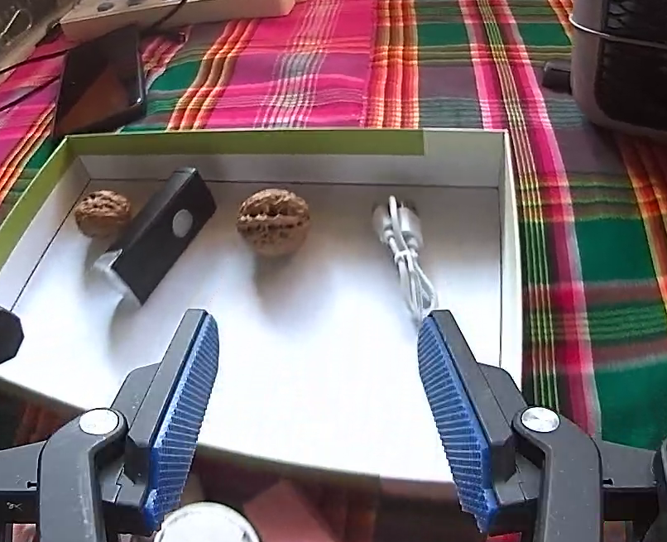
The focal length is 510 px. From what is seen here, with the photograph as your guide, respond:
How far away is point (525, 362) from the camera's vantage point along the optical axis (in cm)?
18.4

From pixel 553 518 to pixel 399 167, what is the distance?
19.3 cm

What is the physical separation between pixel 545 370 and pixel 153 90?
31.7 cm

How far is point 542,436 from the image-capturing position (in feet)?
0.255

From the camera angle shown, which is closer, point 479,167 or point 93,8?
point 479,167

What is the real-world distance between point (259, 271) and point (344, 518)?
115 millimetres

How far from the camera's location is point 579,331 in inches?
7.35

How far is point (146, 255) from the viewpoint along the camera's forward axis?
8.67 inches

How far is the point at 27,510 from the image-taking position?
0.067 meters

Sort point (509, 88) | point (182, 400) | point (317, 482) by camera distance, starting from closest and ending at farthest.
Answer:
point (182, 400), point (317, 482), point (509, 88)

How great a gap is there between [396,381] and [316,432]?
1.38 inches

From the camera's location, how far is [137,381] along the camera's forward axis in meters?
0.093

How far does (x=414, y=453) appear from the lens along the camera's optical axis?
0.171 metres

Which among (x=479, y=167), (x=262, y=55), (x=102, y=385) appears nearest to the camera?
(x=102, y=385)

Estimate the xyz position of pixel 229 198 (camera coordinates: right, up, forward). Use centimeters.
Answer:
(-5.4, 3.7, 25.8)

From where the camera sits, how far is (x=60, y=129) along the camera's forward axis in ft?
1.044

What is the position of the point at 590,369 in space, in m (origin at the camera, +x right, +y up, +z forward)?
(0.098, -0.041, 0.176)

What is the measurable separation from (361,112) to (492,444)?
0.243m

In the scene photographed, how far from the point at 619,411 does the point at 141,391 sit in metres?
0.162

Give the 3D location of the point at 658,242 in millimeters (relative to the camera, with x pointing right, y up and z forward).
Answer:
(150, 8, 201)

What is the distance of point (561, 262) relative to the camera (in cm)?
20.7

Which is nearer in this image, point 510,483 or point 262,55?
point 510,483

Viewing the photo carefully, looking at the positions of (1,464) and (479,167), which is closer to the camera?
(1,464)
